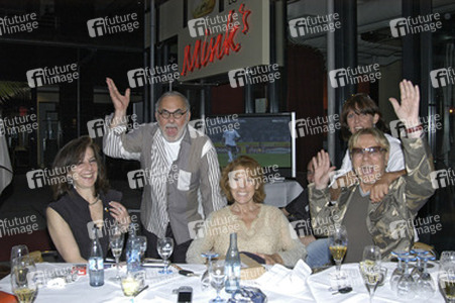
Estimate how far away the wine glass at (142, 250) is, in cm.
189.9
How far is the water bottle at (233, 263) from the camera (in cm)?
162.0
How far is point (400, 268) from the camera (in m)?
1.575
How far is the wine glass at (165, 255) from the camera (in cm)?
184.0
